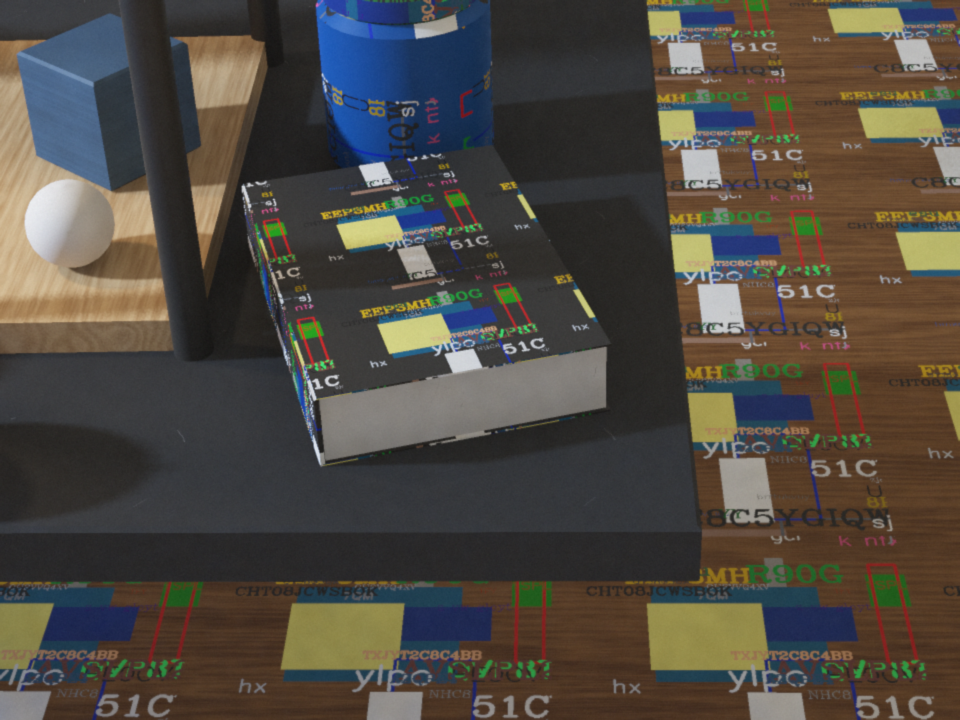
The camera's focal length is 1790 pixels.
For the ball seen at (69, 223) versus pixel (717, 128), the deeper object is pixel (717, 128).
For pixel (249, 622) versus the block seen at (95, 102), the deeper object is pixel (249, 622).
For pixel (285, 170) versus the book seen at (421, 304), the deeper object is pixel (285, 170).
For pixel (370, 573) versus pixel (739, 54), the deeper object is pixel (739, 54).
